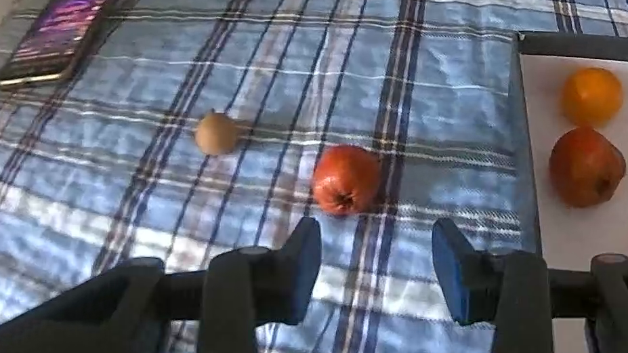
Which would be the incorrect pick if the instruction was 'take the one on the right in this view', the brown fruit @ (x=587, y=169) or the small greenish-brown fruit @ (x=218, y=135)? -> the small greenish-brown fruit
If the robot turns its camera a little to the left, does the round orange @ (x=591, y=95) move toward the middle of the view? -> no
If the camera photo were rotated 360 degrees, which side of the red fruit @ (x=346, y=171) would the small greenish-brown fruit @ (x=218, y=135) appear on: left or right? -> left
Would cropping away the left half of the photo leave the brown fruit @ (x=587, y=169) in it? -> yes
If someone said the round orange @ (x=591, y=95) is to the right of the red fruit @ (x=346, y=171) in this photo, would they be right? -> yes
